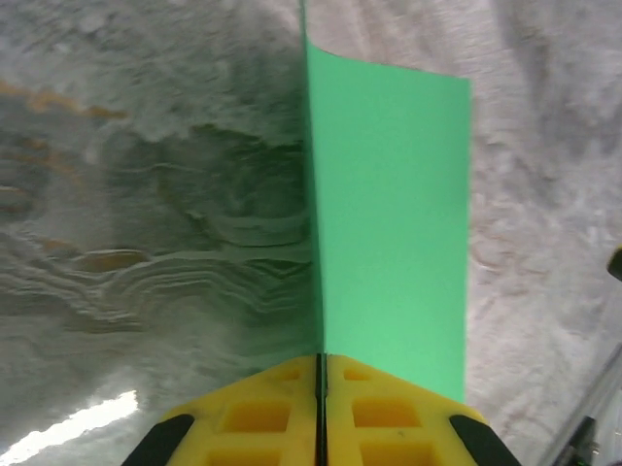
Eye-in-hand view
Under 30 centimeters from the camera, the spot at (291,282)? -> Yes.
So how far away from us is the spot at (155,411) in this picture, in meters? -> Close to 0.107 meters.
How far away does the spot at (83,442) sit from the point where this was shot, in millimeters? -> The depth is 96 millimeters.
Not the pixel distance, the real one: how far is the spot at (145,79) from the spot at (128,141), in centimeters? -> That's roughly 1.6 centimeters.
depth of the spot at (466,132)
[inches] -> About 7.9 inches.
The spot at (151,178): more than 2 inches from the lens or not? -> Yes.
